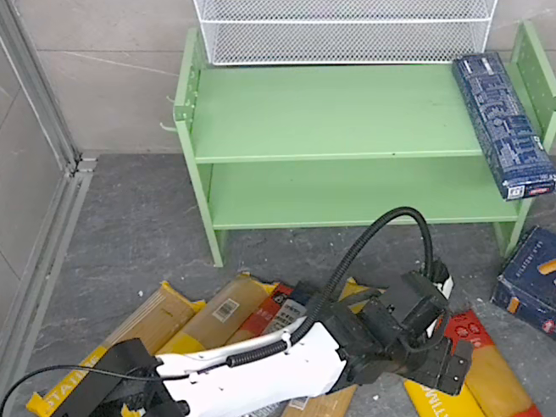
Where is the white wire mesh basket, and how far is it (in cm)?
(337, 14), 101.9 cm
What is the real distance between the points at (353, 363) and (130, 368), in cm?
21.5
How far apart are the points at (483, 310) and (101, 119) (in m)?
0.79
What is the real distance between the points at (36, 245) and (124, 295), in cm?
25.9
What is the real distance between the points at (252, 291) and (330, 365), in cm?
44.4
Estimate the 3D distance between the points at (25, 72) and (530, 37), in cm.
84.0
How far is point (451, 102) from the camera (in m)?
0.93
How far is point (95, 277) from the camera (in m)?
1.05
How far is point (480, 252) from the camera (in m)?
1.08
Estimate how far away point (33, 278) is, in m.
1.10
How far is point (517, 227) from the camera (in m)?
1.00
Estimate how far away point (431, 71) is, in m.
0.95
